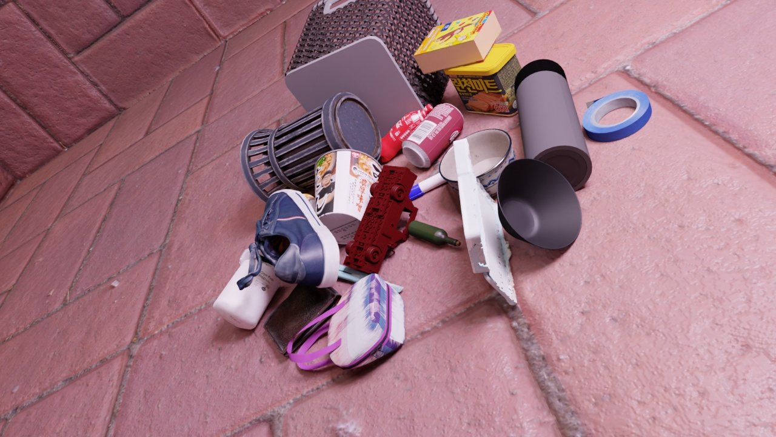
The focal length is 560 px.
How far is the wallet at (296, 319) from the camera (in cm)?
84.9
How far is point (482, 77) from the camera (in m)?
0.939
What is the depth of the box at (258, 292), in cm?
93.6
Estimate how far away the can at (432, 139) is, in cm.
98.0
